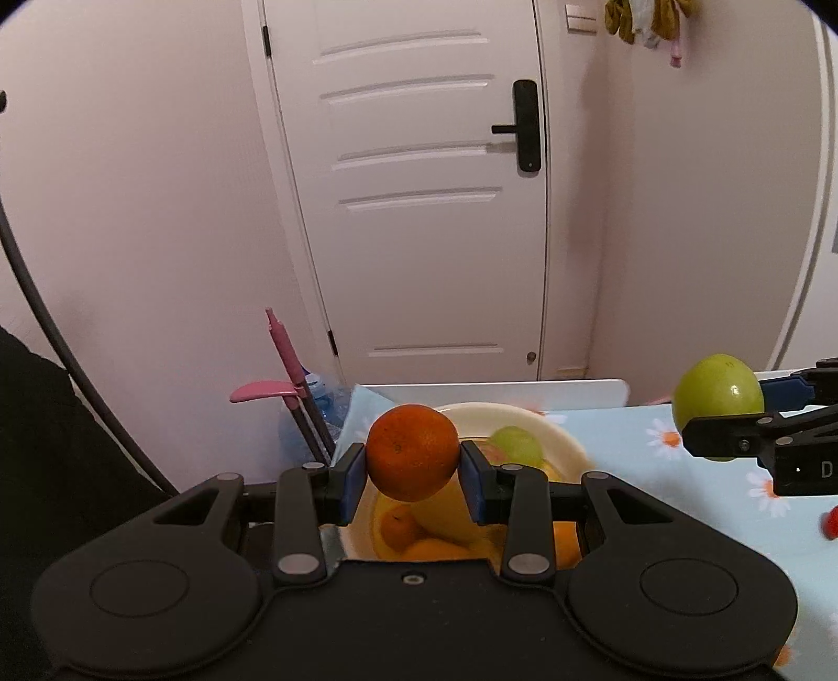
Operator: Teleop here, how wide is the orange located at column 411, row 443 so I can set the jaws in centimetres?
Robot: 3.2
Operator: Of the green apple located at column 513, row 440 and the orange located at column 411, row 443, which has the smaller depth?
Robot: orange
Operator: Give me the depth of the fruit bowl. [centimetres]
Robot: 34.9
